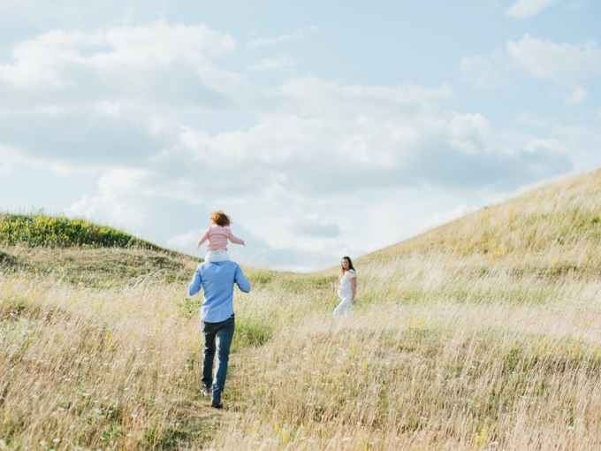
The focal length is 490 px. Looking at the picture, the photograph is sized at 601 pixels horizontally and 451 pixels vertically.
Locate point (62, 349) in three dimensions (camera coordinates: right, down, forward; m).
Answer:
(-3.36, 1.75, 6.87)

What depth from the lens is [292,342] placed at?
8686 mm

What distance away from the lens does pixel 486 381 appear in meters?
7.19

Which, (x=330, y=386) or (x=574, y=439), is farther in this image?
(x=330, y=386)

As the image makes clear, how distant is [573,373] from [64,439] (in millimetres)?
7190

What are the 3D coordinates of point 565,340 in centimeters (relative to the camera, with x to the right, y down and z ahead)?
(498, 217, 922)

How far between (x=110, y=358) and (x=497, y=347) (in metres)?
6.29

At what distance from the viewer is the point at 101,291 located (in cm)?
1244

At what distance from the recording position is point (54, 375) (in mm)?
6083

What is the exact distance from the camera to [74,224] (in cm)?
2457

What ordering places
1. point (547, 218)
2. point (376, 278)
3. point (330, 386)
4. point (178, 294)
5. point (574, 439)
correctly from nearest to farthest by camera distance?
point (574, 439)
point (330, 386)
point (178, 294)
point (376, 278)
point (547, 218)

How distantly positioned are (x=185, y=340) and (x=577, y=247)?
1770 centimetres

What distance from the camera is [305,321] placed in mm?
10274

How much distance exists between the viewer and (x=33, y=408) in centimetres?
508

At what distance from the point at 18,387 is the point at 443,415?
16.8ft

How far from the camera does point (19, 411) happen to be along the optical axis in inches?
195

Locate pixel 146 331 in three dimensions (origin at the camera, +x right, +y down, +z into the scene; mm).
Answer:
(-2602, 1783, 8215)

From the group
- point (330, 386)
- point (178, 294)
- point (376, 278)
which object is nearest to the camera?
point (330, 386)

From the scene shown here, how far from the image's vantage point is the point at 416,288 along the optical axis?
682 inches

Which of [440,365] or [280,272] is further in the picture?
[280,272]

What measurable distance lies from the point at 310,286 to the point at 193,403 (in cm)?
1348

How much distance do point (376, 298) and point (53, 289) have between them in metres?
9.92

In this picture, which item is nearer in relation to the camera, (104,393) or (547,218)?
(104,393)
